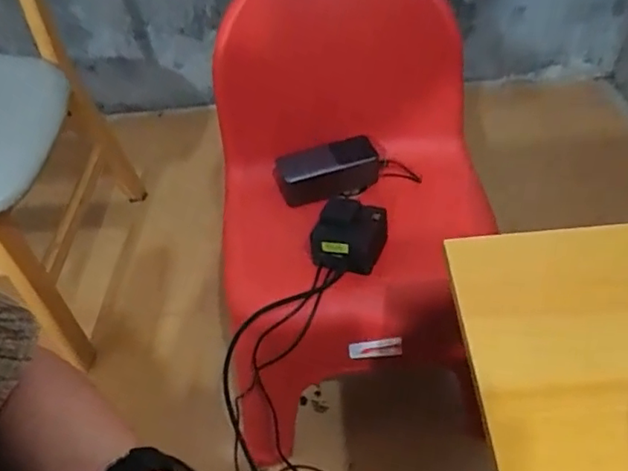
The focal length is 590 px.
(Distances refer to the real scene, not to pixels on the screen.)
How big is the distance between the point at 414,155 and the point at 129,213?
663 millimetres

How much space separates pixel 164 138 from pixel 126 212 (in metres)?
0.223

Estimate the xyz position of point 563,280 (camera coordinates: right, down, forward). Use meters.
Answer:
(0.177, 0.032, 0.418)

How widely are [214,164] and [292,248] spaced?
0.613 m

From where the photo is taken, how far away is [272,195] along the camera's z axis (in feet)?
2.741

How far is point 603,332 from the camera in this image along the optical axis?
0.392 metres

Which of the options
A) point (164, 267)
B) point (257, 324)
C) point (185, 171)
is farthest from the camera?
point (185, 171)

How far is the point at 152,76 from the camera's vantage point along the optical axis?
1439 mm

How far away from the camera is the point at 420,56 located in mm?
728

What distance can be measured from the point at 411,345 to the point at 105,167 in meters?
0.814

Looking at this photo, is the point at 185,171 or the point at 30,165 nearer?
the point at 30,165

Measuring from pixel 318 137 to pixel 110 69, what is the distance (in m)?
0.831

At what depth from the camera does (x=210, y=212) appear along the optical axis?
123.2 cm

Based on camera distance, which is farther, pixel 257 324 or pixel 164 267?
pixel 164 267

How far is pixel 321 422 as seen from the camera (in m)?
0.922

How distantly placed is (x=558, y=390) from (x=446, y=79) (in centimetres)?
46.9

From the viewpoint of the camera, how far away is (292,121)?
85.0 cm

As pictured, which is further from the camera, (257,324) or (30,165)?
(30,165)

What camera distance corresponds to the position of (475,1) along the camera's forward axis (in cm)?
132.1

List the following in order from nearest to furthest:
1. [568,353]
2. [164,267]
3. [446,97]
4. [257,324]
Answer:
[568,353], [257,324], [446,97], [164,267]

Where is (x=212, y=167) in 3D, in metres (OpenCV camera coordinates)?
(-0.221, -0.149, 1.298)

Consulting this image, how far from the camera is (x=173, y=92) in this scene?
1.459 m

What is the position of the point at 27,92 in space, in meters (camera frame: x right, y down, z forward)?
(-0.451, -0.224, 0.944)
